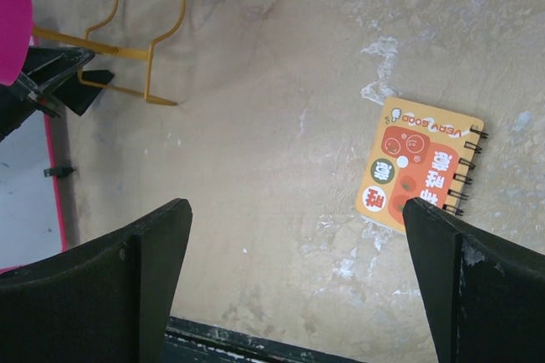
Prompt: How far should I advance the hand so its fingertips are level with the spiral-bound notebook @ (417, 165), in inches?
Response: 4 inches ahead.

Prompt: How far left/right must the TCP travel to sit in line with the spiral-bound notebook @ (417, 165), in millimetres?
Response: Something like 96 millimetres right.

